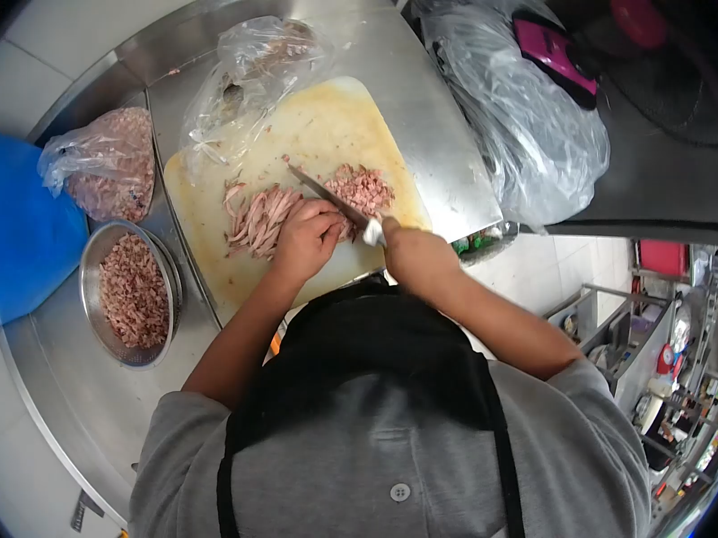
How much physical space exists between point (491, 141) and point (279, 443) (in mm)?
575

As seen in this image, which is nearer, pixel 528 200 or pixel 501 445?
pixel 501 445

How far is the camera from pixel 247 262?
1.363 ft

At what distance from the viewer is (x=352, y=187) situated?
0.43m

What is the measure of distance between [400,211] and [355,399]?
31.4cm

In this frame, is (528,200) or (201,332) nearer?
(201,332)

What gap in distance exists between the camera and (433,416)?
189mm

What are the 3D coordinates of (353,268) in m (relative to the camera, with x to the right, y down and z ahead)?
(-0.009, -0.001, 0.450)

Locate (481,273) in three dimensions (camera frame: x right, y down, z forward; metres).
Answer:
(0.656, 0.019, 1.378)

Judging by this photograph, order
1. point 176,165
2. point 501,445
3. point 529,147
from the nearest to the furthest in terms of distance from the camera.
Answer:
point 501,445 → point 176,165 → point 529,147

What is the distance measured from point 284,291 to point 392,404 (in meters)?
0.22

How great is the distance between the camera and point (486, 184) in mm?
499

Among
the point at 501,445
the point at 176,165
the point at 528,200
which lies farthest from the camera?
the point at 528,200

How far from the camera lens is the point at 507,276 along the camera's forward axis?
137.8cm

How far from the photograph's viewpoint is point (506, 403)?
187 millimetres

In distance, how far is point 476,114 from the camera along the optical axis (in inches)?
17.79

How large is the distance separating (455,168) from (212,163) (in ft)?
1.43

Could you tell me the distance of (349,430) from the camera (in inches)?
7.28

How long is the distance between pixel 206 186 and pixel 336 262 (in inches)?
10.01

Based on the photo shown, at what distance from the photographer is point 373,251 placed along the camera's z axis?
0.46 metres

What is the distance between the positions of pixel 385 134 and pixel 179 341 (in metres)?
0.54

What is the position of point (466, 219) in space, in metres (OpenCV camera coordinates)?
(0.203, -0.094, 0.489)

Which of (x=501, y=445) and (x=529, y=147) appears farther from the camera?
(x=529, y=147)
